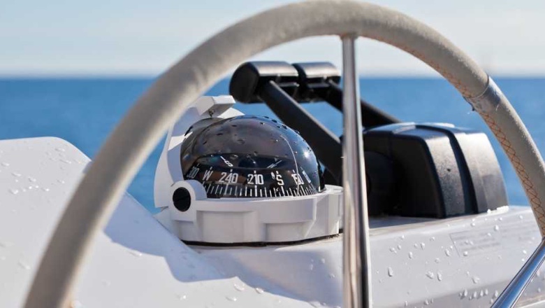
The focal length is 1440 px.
The estimate for the length of the clear glass dome at <250, 159> is 0.13m.
The longest measurement of the white compass housing at <234, 208> is around 0.17m.
Along the camera's viewing axis, the black control box at <431, 171> is 1.56m out.
